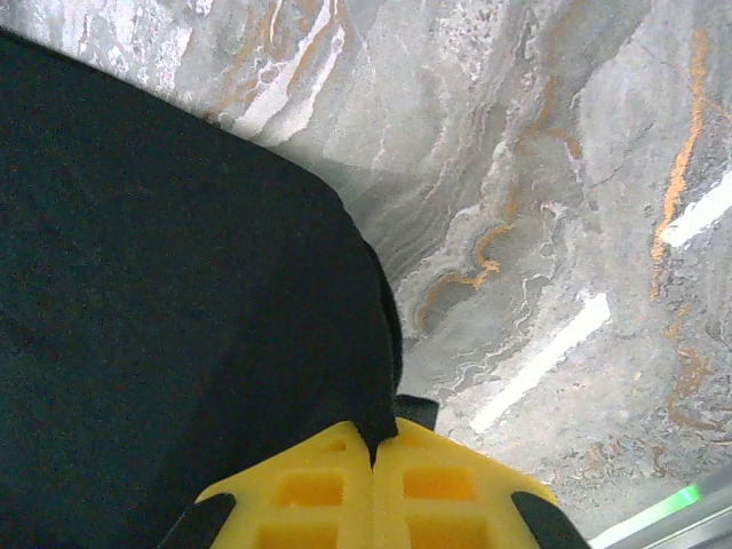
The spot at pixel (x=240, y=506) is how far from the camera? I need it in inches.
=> 2.4 inches.
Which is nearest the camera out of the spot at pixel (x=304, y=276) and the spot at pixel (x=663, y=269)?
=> The spot at pixel (x=663, y=269).
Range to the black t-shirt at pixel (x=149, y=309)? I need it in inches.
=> 7.8 inches.
